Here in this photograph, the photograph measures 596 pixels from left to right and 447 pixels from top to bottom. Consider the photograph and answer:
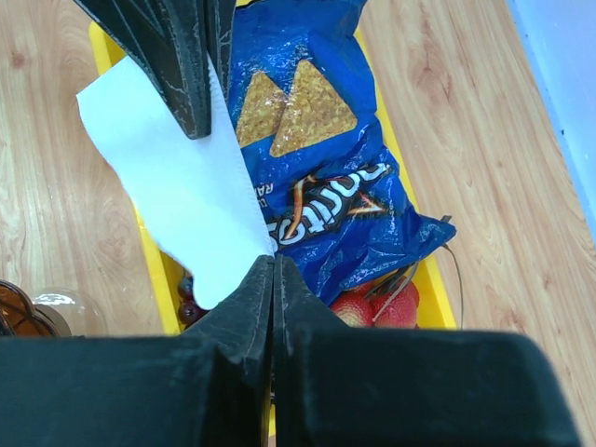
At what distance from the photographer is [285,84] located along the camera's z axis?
0.978 feet

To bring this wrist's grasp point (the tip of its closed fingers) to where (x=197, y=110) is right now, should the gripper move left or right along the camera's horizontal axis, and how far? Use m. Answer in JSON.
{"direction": "left", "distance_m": 0.018}

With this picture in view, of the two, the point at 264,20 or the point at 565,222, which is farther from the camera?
the point at 565,222

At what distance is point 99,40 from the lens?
32.1 cm

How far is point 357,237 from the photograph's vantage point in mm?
334

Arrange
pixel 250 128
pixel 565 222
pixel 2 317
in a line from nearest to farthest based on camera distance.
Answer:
pixel 2 317 → pixel 250 128 → pixel 565 222

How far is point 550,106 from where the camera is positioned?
54.6 centimetres

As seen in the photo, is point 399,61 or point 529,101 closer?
point 399,61

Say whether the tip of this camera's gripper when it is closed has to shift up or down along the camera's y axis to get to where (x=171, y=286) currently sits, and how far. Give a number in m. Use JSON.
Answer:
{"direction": "down", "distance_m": 0.034}

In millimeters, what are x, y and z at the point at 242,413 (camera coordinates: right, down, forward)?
(-8, 26, 55)

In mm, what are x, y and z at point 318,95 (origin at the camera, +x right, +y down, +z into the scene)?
(15, -97, 303)

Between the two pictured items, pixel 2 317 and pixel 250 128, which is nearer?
pixel 2 317

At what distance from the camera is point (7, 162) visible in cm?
34.2

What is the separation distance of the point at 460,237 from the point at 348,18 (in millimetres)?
267

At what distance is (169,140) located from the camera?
158 millimetres

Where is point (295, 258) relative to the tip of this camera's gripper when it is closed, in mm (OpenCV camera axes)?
(13, 11, 174)

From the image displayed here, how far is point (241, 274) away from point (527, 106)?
508 mm

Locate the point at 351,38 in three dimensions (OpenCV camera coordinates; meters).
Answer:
(0.047, -0.164, 0.355)

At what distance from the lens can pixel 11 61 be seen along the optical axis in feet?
1.17

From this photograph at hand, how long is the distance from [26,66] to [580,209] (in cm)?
64.5

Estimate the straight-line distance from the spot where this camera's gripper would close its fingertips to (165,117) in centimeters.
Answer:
7.0

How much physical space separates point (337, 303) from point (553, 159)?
1.232ft

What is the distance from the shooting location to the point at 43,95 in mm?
359

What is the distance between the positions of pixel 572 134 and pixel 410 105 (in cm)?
23.6

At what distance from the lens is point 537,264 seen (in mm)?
487

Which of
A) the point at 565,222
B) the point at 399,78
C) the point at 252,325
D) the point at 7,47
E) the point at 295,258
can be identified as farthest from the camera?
the point at 565,222

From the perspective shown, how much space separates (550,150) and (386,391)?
23.20 inches
